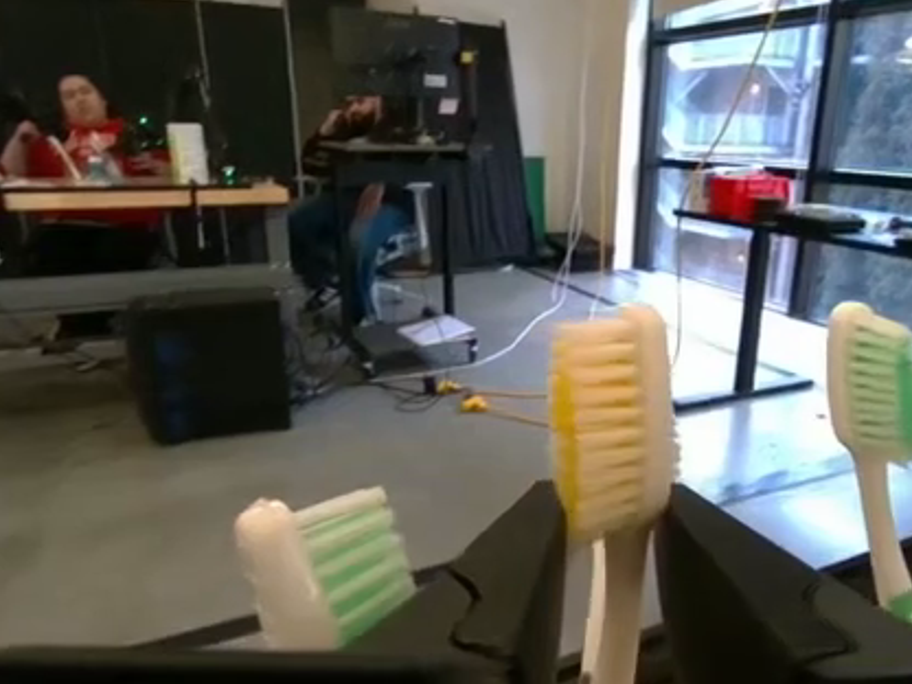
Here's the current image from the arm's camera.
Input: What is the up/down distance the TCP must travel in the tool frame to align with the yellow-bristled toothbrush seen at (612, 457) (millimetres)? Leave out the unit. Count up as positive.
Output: 14
